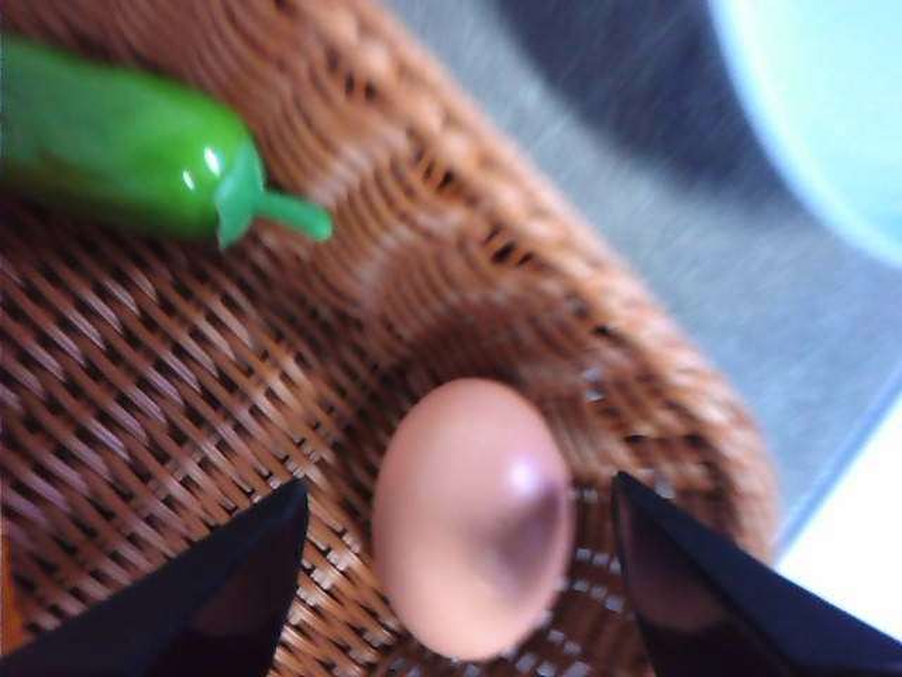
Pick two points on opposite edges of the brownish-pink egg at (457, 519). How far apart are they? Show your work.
True span ≈ 4.5 cm
Endpoints: (372, 519), (575, 519)
Span in pixels = 575 − 372 = 203 px
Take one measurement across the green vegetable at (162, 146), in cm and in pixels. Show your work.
True span ≈ 3.0 cm
Endpoints: (139, 232), (180, 83)
Span in pixels = √((180 − 139)² + (232 − 83)²) = 155 px
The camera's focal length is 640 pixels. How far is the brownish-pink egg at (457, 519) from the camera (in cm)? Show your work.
Distance from the camera = focal length × true span ÷ span in pixels = 640 × 4.5 ÷ 203 = 14.2 cm
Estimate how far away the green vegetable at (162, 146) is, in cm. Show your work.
Distance from the camera = focal length × true span ÷ span in pixels = 640 × 3.0 ÷ 155 = 12.4 cm
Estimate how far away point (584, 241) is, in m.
0.12
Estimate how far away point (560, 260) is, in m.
0.12
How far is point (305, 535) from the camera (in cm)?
12.1
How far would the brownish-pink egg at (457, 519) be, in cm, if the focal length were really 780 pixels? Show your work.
Distance from the camera = focal length × true span ÷ span in pixels = 780 × 4.5 ÷ 203 = 17.3 cm
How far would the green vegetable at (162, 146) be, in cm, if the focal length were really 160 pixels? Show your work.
Distance from the camera = focal length × true span ÷ span in pixels = 160 × 3.0 ÷ 155 = 3.1 cm
